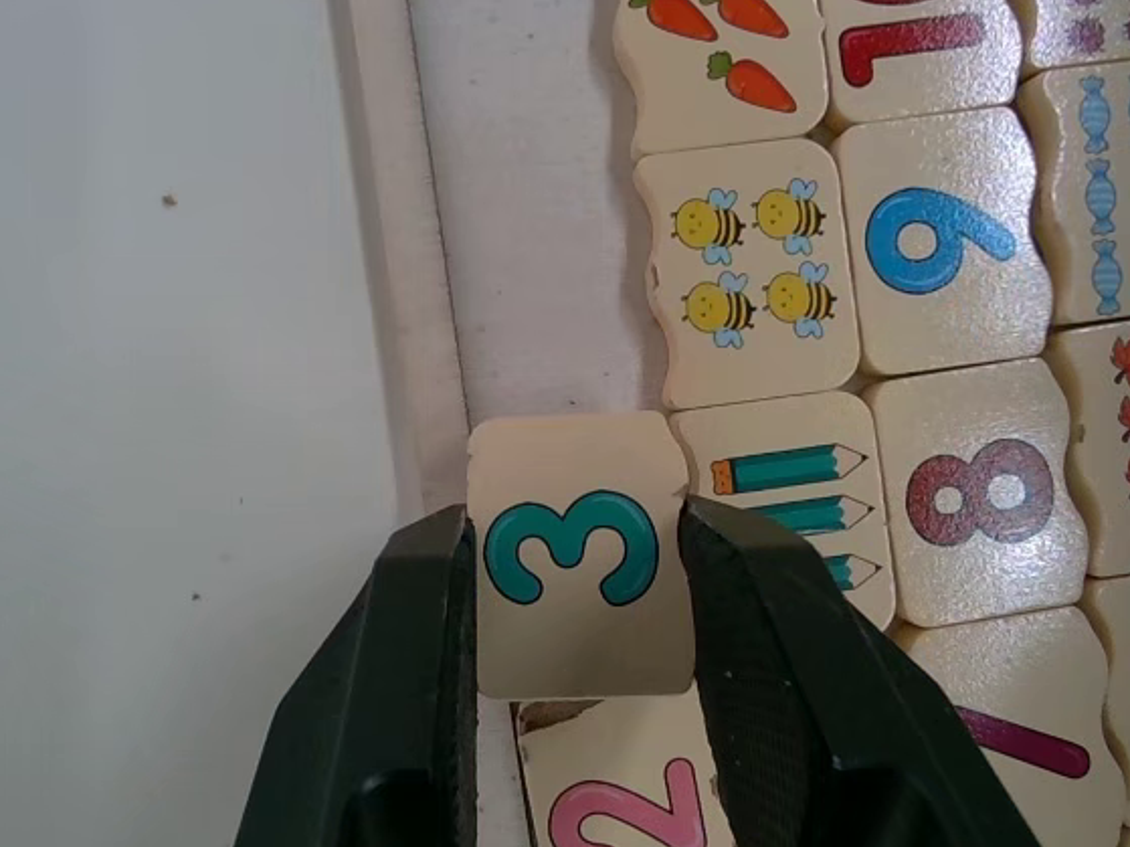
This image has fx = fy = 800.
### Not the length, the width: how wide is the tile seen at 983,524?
25 mm

